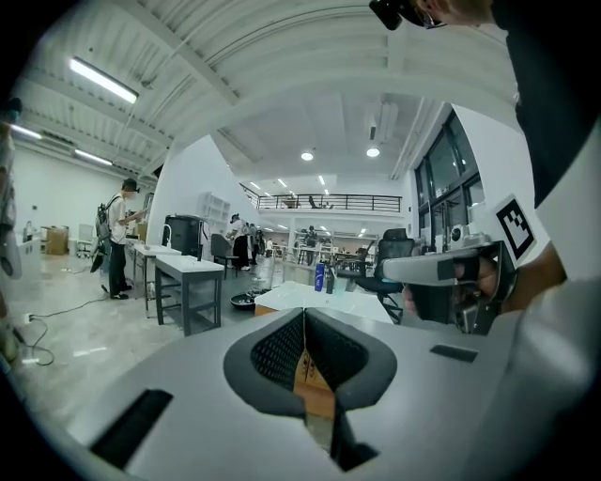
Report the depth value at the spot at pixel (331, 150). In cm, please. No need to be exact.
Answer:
575 centimetres
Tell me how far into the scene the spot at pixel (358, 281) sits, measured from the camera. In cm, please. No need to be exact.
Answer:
151 centimetres
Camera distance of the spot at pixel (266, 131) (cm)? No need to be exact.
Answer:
507 centimetres
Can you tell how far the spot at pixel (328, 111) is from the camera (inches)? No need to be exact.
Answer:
152 inches
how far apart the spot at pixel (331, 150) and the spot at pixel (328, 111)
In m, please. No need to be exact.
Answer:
1.99 metres
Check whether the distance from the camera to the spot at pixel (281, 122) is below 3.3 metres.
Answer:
no
